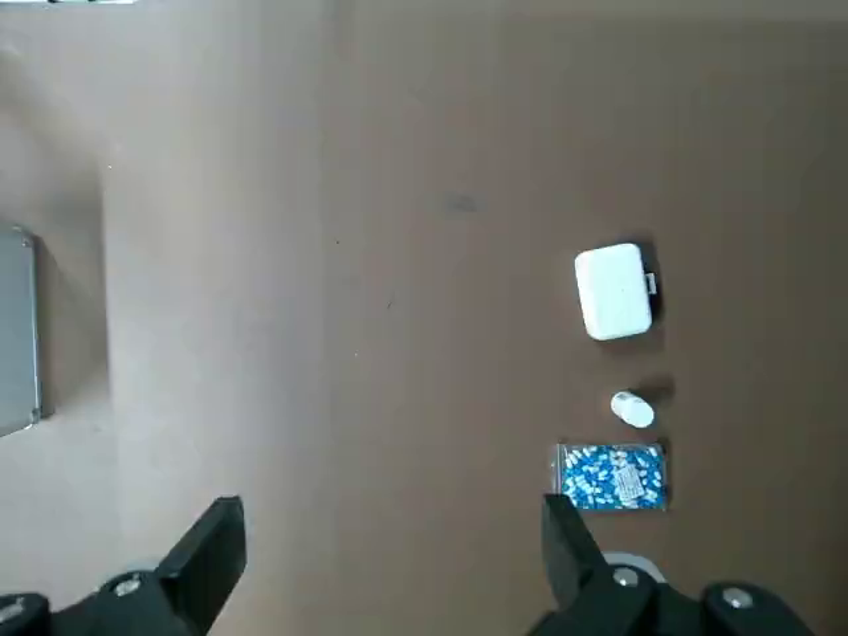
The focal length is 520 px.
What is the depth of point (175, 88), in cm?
62.9
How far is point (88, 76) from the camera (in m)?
0.630
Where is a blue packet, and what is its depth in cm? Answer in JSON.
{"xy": [614, 476], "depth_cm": 64.4}
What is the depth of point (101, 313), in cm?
64.7
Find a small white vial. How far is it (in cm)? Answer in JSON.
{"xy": [626, 404], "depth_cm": 61.5}
